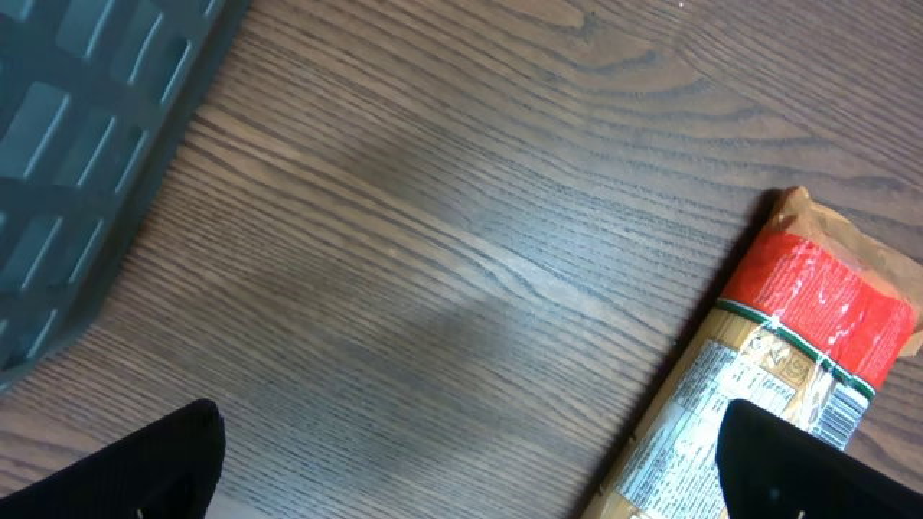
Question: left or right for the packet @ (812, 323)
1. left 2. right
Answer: 2. right

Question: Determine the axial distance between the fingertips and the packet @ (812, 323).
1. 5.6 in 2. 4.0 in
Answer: 2. 4.0 in

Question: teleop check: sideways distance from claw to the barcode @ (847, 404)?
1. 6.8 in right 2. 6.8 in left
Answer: 1. 6.8 in right

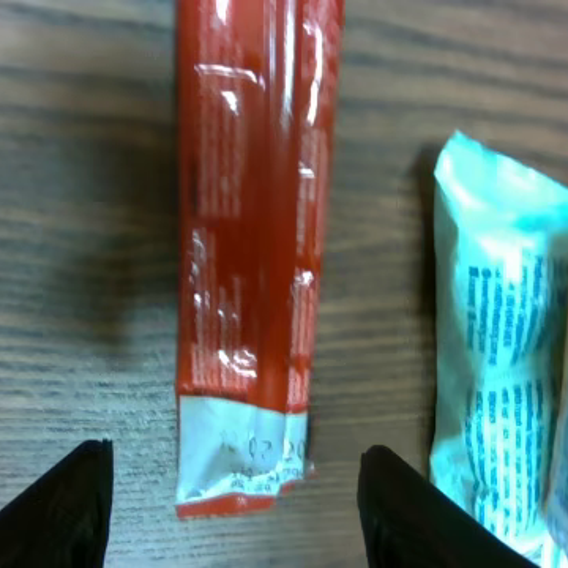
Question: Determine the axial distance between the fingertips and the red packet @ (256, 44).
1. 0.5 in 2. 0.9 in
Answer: 2. 0.9 in

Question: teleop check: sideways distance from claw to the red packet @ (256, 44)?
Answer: 0.1 in right

